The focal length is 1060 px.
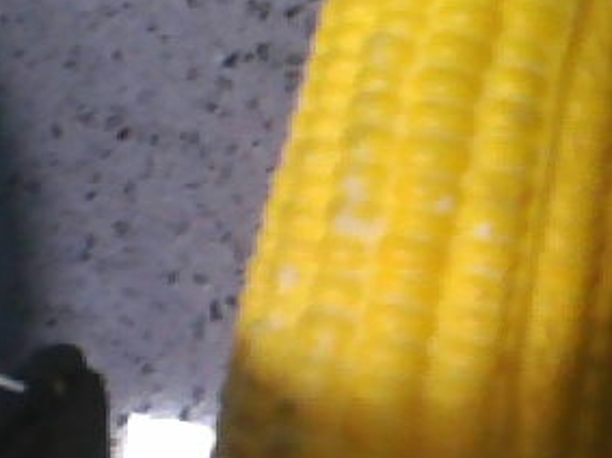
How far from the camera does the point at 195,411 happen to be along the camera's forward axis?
175 millimetres

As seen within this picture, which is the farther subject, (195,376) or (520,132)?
(195,376)

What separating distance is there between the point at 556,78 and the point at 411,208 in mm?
22

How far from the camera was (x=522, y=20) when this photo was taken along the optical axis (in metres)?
0.119

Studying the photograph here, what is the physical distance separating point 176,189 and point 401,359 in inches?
2.94

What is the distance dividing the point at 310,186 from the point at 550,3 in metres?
0.035

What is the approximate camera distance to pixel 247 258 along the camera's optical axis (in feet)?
0.573

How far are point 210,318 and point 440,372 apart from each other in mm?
68

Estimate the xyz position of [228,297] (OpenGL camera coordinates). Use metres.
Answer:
(-0.012, -0.011, -0.175)

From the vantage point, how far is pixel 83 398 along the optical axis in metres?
0.112

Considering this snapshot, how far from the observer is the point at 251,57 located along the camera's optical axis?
0.178 meters

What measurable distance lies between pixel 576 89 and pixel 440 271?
1.04 inches

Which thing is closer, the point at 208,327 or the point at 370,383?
the point at 370,383

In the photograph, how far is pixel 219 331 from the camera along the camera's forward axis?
17.5 centimetres

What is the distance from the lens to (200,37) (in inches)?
7.14

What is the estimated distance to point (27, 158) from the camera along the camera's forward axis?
0.626 feet

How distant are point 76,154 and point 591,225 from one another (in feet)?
0.325

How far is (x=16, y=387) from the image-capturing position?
0.106 meters

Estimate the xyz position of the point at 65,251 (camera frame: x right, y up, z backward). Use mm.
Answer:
(-40, -4, -186)

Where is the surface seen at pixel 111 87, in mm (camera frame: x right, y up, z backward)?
(-34, 25, -186)

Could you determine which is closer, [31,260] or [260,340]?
[260,340]
